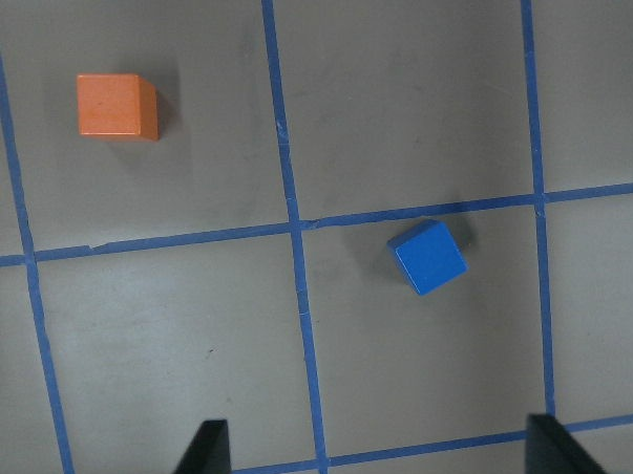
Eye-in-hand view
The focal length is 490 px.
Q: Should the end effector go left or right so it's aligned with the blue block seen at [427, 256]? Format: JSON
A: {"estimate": "right"}
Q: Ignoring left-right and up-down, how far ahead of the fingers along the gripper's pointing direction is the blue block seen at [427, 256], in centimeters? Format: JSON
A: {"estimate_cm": 26.5}
